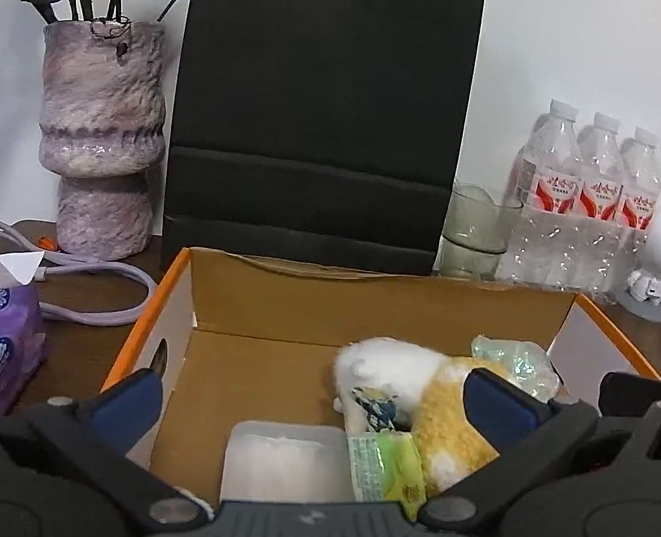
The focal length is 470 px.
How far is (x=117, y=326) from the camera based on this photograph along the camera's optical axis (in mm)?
353

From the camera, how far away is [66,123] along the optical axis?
14.41 inches

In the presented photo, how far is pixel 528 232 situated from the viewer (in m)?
0.498

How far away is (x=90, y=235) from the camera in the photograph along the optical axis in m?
0.429

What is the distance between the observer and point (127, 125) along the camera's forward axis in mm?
390

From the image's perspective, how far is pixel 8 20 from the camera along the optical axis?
0.433 m

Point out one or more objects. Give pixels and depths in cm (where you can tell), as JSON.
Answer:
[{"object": "green packet", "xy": [384, 470], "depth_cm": 18.5}, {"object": "black paper bag", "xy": [324, 109], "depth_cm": 38.6}, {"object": "white plastic case", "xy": [282, 457]}]

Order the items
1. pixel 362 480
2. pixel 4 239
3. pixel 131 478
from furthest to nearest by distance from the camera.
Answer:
pixel 4 239
pixel 362 480
pixel 131 478

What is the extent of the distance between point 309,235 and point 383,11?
0.209m

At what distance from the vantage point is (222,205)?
1.353ft

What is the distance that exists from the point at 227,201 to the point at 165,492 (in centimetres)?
36.7

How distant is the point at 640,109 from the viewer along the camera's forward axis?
0.479m

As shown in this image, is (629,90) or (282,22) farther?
(629,90)

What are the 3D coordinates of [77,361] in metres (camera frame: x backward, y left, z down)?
(-0.305, 0.183, 0.068)

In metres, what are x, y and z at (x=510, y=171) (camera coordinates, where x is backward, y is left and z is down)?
(-0.519, -0.211, -0.112)

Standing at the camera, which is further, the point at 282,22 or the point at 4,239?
the point at 4,239

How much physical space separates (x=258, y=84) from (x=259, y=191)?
0.093m

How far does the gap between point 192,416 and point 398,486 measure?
0.496ft
